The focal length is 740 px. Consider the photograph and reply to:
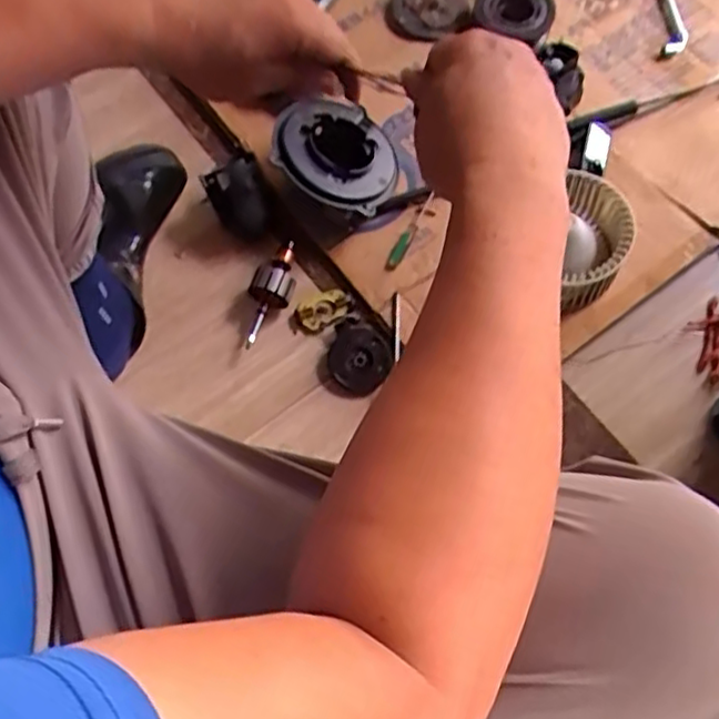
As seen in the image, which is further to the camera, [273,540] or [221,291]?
[221,291]

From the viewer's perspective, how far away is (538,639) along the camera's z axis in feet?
1.018

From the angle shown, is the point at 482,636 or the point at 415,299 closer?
the point at 482,636

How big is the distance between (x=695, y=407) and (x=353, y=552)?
695mm

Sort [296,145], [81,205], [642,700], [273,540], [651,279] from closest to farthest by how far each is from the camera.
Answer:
1. [642,700]
2. [273,540]
3. [81,205]
4. [296,145]
5. [651,279]

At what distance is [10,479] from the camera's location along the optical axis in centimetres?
37.4

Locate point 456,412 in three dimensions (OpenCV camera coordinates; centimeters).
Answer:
(3.8, 2.1, 28.8)

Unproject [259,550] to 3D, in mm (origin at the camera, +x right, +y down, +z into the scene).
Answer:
(-50, 96, 369)

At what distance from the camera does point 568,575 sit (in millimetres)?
319

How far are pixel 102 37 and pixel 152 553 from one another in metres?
0.281

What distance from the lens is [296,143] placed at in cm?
78.0

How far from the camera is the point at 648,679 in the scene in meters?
0.300

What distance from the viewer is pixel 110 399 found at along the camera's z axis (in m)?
0.442

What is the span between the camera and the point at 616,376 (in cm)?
87.0

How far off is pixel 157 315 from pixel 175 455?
1.469 ft

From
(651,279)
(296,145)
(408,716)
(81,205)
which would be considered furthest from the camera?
(651,279)

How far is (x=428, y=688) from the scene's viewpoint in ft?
0.800

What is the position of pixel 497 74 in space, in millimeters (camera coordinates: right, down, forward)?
(64, -131, 340)

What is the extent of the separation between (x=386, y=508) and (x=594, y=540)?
0.348 feet

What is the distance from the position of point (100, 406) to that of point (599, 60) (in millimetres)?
792

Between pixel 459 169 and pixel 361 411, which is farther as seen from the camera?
pixel 361 411

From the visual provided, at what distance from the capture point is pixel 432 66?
1.223 feet
